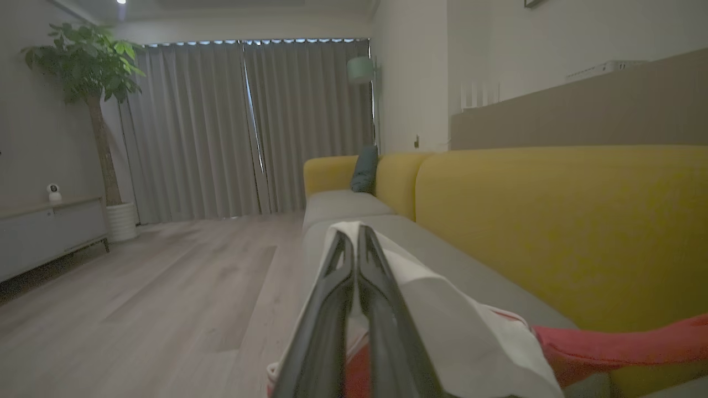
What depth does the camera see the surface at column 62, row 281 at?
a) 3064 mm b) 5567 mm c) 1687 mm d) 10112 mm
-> c)
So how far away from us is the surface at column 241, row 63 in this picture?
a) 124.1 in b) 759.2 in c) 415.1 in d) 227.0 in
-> a)
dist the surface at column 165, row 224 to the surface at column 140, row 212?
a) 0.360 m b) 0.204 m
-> a)
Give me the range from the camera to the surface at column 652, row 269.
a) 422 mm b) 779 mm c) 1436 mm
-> a)
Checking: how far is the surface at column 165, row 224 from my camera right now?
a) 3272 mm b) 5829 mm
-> a)
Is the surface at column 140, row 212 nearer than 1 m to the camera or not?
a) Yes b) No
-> b)
